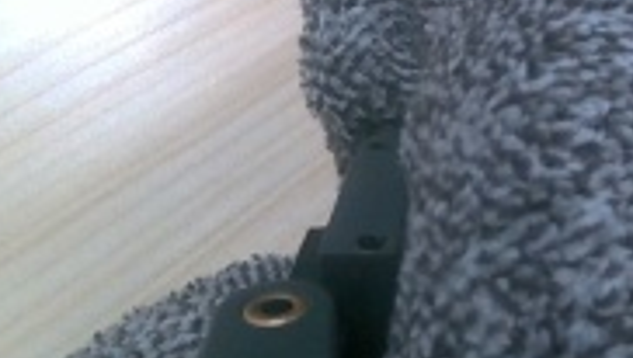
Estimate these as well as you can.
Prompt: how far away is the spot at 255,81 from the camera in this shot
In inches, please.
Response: 8.2 in, roughly.

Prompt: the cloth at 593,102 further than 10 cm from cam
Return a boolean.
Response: false

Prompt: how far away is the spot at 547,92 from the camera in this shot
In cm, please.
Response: About 7.1 cm from the camera.

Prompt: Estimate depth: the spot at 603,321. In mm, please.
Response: Its depth is about 59 mm.

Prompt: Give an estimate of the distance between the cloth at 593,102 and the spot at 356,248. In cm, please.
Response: Around 2.8 cm, point to point.

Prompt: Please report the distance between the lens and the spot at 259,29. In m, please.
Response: I'd estimate 0.220 m.

